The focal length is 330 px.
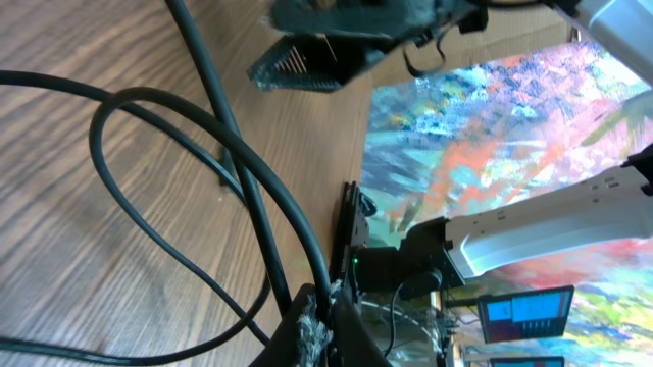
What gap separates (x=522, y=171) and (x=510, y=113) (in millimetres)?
247

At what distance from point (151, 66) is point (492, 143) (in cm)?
96.7

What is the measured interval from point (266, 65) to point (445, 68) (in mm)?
666

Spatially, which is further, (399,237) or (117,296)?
(399,237)

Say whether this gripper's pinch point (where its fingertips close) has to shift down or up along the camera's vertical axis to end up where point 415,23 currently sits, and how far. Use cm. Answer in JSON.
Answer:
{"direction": "up", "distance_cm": 13.1}

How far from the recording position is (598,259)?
4.368 feet

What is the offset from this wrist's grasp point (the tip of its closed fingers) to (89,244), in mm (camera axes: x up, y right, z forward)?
(1, -131, 87)

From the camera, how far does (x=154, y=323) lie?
0.698 feet

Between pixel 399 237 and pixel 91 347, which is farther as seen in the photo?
pixel 399 237

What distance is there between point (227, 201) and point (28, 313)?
0.154m

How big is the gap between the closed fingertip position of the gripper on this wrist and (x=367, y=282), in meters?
0.362

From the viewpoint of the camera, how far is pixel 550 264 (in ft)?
4.630

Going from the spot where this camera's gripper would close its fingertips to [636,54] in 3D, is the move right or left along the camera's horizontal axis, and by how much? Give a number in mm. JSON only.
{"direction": "right", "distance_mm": 242}

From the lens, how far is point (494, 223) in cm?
37.3

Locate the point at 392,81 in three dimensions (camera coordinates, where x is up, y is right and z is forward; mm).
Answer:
(269, 169, 862)

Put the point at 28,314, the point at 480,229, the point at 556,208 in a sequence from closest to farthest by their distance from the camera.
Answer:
the point at 28,314 → the point at 556,208 → the point at 480,229

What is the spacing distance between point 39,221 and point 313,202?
312 millimetres

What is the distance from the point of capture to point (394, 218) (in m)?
1.338

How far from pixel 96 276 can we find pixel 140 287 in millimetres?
29

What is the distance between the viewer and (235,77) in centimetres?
32.3

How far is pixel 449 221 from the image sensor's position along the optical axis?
0.420m

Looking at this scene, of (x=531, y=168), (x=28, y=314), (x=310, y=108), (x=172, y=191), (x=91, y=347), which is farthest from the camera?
(x=531, y=168)

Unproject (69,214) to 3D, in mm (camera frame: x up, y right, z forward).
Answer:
(-16, -138, 176)

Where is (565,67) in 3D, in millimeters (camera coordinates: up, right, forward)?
(278, 567, 781)

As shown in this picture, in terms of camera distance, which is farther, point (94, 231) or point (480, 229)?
point (480, 229)

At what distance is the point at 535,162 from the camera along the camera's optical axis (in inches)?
39.77

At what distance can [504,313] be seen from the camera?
1.495m
